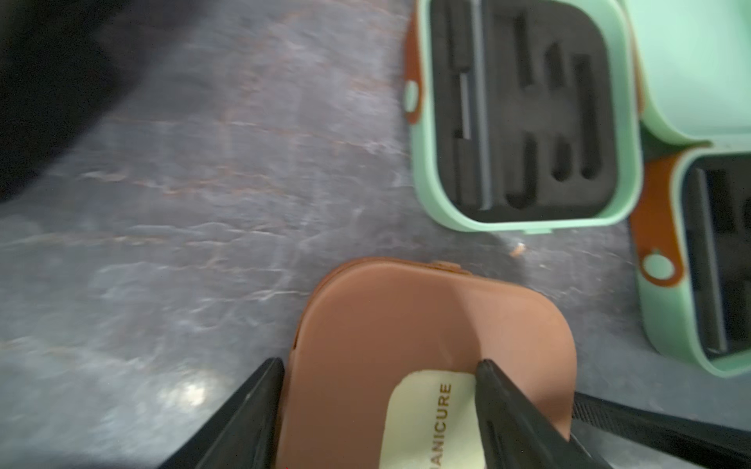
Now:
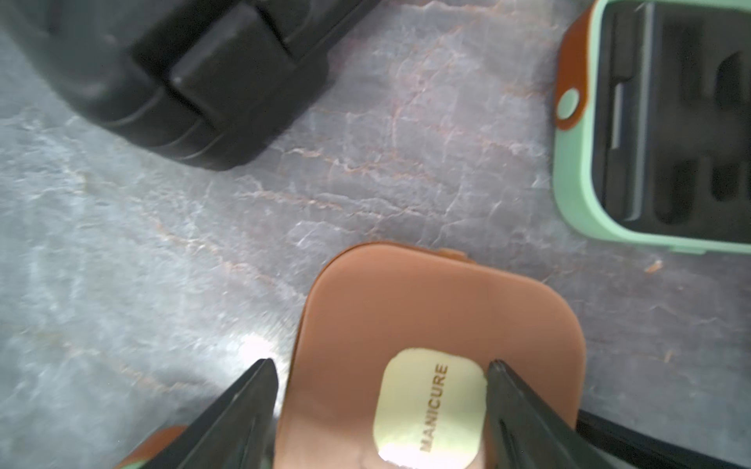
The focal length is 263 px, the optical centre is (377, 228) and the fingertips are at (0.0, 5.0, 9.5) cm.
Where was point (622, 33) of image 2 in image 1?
[456, 21]
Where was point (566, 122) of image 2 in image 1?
[413, 117]
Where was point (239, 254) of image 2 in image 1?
[14, 326]
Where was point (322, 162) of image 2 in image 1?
[131, 186]
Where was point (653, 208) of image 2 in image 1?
[504, 195]
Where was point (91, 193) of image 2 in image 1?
out of view
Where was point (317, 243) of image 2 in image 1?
[135, 290]
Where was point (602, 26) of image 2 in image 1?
[431, 15]
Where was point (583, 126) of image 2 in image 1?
[424, 120]
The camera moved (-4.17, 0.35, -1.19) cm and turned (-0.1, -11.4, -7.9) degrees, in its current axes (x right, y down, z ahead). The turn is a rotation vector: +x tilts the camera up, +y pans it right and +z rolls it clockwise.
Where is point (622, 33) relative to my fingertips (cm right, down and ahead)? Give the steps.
In image 1: (456, 21)
Lens distortion: small
Without the rotation = (456, 21) rotated by (0.1, 11.4, 7.9) degrees = (549, 18)
Parallax in x = 549 - 622 = -73 px
Pixels from centre = 549 - 377 = 172 px
Depth = (focal length · move right - pixels from centre · move ahead) / parallax = (263 · (-4.17) - 172 · (-1.19)) / (-73) = (-1096.71 - (-204.68)) / (-73) = -892.03 / (-73) = 12.2 cm
Right of the camera ≈ 11.4 cm
Down from the camera ≈ -8.5 cm
Offset = (right, down, depth) - fingertips = (11.4, -8.5, 12.2) - (0.0, 5.0, 9.5) = (11.4, -13.5, 2.7) cm
Is that point where the fingertips would close? no
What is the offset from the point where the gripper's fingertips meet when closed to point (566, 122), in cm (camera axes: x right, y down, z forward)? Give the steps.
In image 1: (413, 117)
Lens distortion: small
Without the rotation = (413, 117) rotated by (0.1, 11.4, 7.9) degrees = (485, 120)
Parallax in x = 485 - 566 = -81 px
Pixels from centre = 485 - 377 = 108 px
Depth = (focal length · move right - pixels from centre · move ahead) / parallax = (263 · (-4.17) - 108 · (-1.19)) / (-81) = (-1096.71 - (-128.52)) / (-81) = -968.19 / (-81) = 12.0 cm
Right of the camera ≈ 8.7 cm
Down from the camera ≈ -4.5 cm
Offset = (right, down, depth) - fingertips = (8.7, -4.5, 12.0) - (0.0, 5.0, 9.5) = (8.7, -9.5, 2.5) cm
Is that point where the fingertips would close? no
